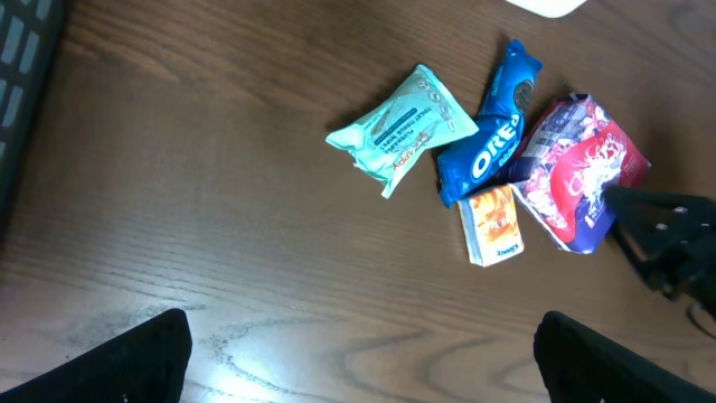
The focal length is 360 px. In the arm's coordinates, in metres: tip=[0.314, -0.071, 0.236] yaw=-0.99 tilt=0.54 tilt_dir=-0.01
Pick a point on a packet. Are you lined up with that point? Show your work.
Packet: pixel (421, 119)
Spot straight below the gripper: (272, 235)
Offset right in the image ~ 0.122 m
Offset up in the image ~ 0.104 m
Image right, in the arm's axes = (cos(yaw), sin(yaw)) = (cos(-0.99), sin(-0.99)) = (0.549, -0.836)
Image up, in the arm's axes = (-sin(yaw), cos(yaw)) = (0.836, 0.549)
Move = offset right * image right + offset up * image up = 0.122 * (0.549, -0.836) + 0.104 * (0.836, 0.549) = (0.154, -0.045) m
Goal = tip + move = (0.314, -0.071) + (0.154, -0.045) = (0.468, -0.116) m
Distance to move = sqrt(0.154**2 + (-0.045)**2) = 0.160 m
Lined up (within 0.02 m)? 0.160 >= 0.02, so no
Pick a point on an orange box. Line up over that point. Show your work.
Orange box: pixel (493, 236)
Spot straight below the gripper: (272, 235)
Offset right in the image ~ 0.214 m
Offset up in the image ~ -0.003 m
Image right, in the arm's axes = (cos(yaw), sin(yaw)) = (cos(-0.99), sin(-0.99)) = (0.549, -0.836)
Image up, in the arm's axes = (-sin(yaw), cos(yaw)) = (0.836, 0.549)
Move = offset right * image right + offset up * image up = 0.214 * (0.549, -0.836) + (-0.003) * (0.836, 0.549) = (0.115, -0.181) m
Goal = tip + move = (0.314, -0.071) + (0.115, -0.181) = (0.429, -0.252) m
Distance to move = sqrt(0.115**2 + (-0.181)**2) = 0.214 m
Lined up already (within 0.02 m)? 0.214 >= 0.02, so no
